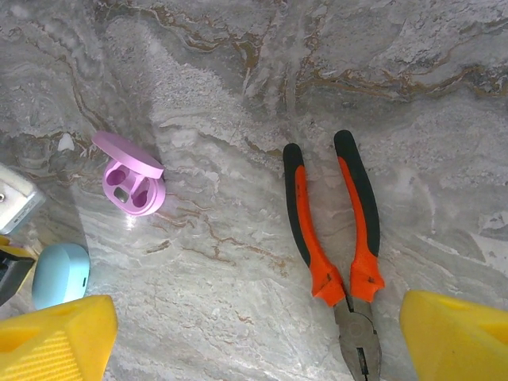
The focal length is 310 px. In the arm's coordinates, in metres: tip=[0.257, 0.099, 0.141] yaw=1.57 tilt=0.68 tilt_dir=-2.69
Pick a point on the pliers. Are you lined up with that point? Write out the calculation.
Pliers: at (360, 348)
Spot straight below the gripper: (315, 272)
Offset right in the image ≈ 0.024 m
Offset up in the image ≈ -0.044 m
Image right, in the arm's axes = (cos(yaw), sin(yaw)) = (cos(1.57), sin(1.57)) = (0.001, 1.000)
Image up, in the arm's axes = (-sin(yaw), cos(yaw)) = (-1.000, 0.001)
Move = offset right * image right + offset up * image up = 0.024 * (0.001, 1.000) + (-0.044) * (-1.000, 0.001) = (0.044, 0.024) m
Target = tip + move = (0.257, 0.099) + (0.044, 0.024) = (0.301, 0.123) m
Distance to move = sqrt(0.044^2 + 0.024^2) = 0.050 m
Lined up (within 0.02 m)? 0.050 >= 0.02, so no
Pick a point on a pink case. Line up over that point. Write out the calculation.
Pink case: at (132, 182)
Spot straight below the gripper: (315, 272)
Offset right in the image ≈ -0.141 m
Offset up in the image ≈ 0.069 m
Image right, in the arm's axes = (cos(yaw), sin(yaw)) = (cos(1.57), sin(1.57)) = (0.001, 1.000)
Image up, in the arm's axes = (-sin(yaw), cos(yaw)) = (-1.000, 0.001)
Move = offset right * image right + offset up * image up = -0.141 * (0.001, 1.000) + 0.069 * (-1.000, 0.001) = (-0.069, -0.141) m
Target = tip + move = (0.257, 0.099) + (-0.069, -0.141) = (0.188, -0.042) m
Distance to move = sqrt((-0.069)^2 + (-0.141)^2) = 0.157 m
Lined up to begin with (within 0.02 m)? 0.157 >= 0.02, so no
